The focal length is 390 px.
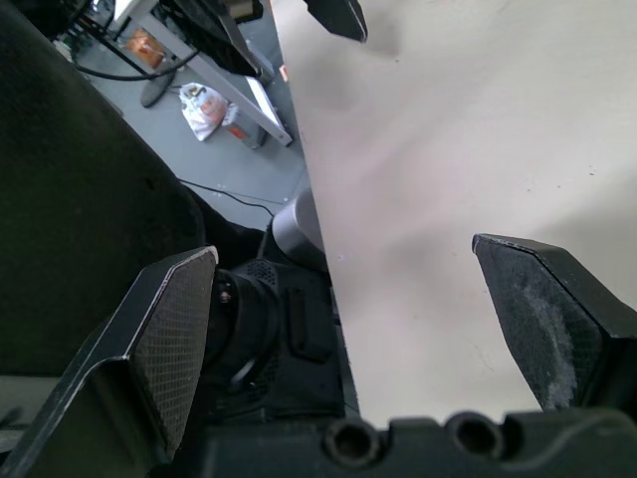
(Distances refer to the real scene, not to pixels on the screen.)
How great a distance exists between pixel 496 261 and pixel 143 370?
80mm

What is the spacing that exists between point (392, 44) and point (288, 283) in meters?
0.207

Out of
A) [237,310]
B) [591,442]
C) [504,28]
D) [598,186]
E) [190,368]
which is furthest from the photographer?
[237,310]

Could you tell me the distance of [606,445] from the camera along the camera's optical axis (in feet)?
0.144

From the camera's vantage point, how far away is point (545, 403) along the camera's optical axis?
7.3cm

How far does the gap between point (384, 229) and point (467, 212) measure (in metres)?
0.040

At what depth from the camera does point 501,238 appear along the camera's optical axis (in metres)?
0.094

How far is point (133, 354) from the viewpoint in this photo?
2.37 inches

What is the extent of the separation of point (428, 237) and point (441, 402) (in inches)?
2.71

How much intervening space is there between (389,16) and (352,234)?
0.161 meters

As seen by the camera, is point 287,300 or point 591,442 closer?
point 591,442

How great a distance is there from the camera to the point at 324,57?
0.941ft

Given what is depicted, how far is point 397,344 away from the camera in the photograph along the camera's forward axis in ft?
0.531

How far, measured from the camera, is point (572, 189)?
5.64 inches

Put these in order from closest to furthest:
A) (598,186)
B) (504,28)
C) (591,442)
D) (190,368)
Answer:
1. (591,442)
2. (190,368)
3. (598,186)
4. (504,28)

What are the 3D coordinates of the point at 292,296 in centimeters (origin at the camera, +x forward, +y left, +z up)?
(33.6, 2.3, -4.9)

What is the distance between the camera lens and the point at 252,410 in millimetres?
300

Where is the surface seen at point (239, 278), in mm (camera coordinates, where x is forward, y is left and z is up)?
(319, 66, -32)

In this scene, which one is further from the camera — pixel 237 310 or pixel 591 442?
pixel 237 310

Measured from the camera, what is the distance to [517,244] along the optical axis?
3.29 inches

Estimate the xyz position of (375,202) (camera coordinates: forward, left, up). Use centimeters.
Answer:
(20.0, -2.9, 1.9)

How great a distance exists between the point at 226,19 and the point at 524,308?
180 millimetres

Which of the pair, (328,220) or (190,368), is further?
(328,220)
